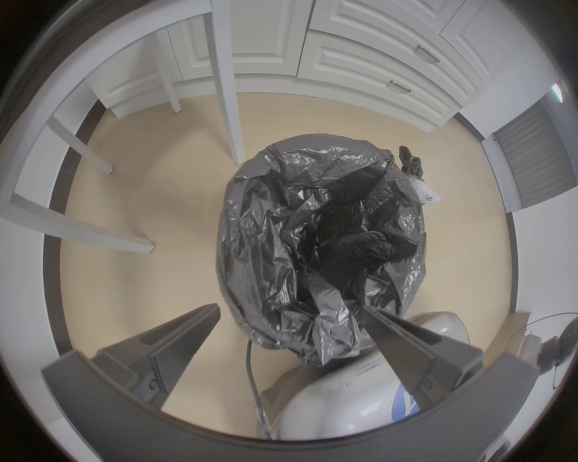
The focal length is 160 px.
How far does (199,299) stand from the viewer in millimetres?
321

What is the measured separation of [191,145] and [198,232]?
277 millimetres

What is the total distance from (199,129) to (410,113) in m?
0.905

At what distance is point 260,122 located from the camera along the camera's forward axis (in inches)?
17.29

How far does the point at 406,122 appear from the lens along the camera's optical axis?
57.3 cm

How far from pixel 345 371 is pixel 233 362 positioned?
30.3 centimetres

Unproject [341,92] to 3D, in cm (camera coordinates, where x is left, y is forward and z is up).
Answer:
(-20.8, 47.0, 55.1)

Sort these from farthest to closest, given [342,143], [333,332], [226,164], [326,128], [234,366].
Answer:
[326,128]
[226,164]
[234,366]
[342,143]
[333,332]

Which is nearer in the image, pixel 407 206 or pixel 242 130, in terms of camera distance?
pixel 407 206

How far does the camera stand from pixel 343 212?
0.250m

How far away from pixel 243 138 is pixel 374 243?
450mm

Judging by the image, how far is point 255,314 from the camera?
0.114m

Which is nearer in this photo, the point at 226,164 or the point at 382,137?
the point at 226,164

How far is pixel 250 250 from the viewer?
5.16 inches

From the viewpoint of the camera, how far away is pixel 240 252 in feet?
0.412

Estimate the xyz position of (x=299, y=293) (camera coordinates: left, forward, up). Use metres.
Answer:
(-0.010, 0.141, -0.058)

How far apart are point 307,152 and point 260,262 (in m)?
0.115

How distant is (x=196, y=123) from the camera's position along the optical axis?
1.340 feet

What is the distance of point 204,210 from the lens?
1.190 ft

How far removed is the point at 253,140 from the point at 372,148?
379mm

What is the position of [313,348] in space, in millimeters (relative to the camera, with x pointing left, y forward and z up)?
(-21, 112, -99)

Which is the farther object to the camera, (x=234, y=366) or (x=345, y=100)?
(x=345, y=100)

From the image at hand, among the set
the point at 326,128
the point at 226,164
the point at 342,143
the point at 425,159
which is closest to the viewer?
the point at 342,143
